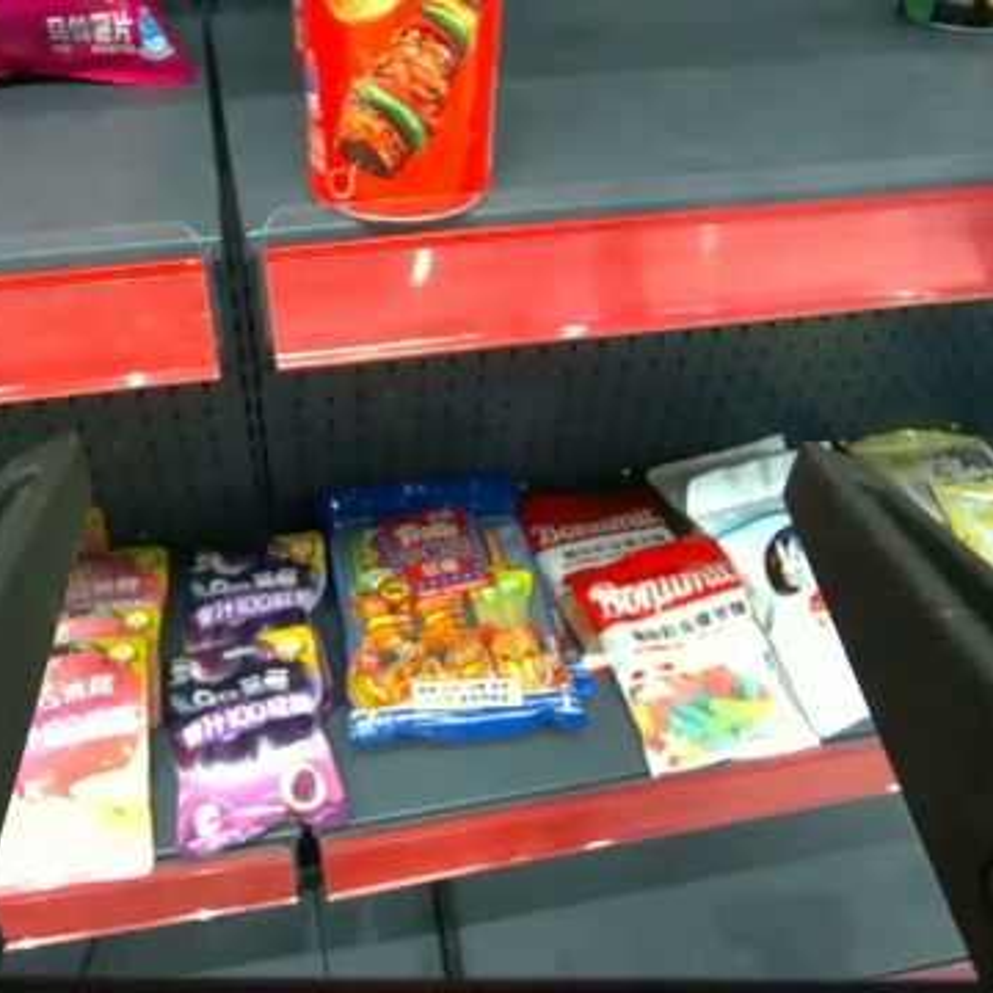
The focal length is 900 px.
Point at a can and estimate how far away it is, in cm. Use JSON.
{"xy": [398, 53], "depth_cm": 26.5}
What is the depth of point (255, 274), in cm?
29.2
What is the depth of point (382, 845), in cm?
57.8
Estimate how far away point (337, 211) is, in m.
0.30
